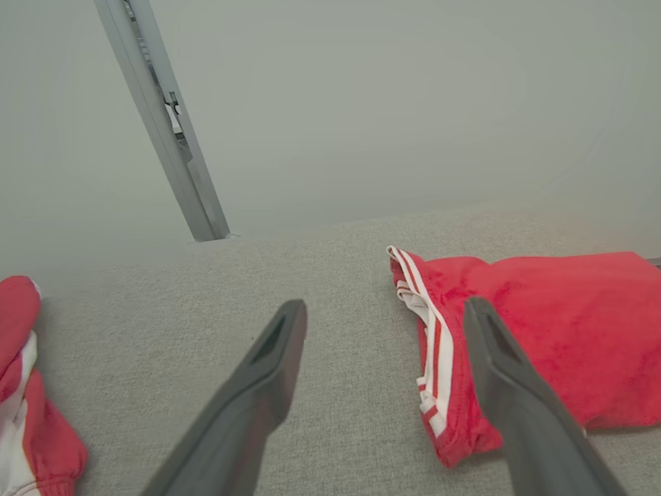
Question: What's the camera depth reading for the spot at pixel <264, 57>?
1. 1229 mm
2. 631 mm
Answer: 2

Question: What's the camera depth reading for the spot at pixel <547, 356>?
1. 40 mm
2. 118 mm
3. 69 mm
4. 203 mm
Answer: 4

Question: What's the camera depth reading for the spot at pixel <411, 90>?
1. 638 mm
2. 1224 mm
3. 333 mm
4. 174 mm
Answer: 1

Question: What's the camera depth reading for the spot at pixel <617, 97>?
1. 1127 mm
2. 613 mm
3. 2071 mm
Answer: 2

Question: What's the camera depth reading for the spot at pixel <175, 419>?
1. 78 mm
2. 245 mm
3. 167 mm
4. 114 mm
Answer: 2

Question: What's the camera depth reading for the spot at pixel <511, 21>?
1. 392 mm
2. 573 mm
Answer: 2

